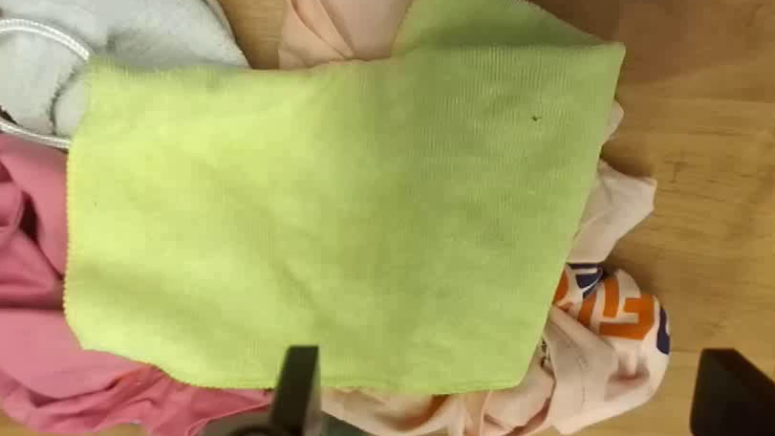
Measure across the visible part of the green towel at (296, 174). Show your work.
Real span ≈ 23.3 cm
Edge pixels: (69, 168), (592, 182)
Apparent span = √((592 − 69)² + (182 − 168)²) = 523 px
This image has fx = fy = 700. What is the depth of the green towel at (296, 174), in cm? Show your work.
Depth = focal length × real span / apparent span = 700 × 23.3 / 523 = 31.2 cm
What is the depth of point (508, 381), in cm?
33.6
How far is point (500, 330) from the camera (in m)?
0.33
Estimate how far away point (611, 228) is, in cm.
36.0
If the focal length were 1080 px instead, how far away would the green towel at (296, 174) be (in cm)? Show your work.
Depth = focal length × real span / apparent span = 1080 × 23.3 / 523 = 48.1 cm
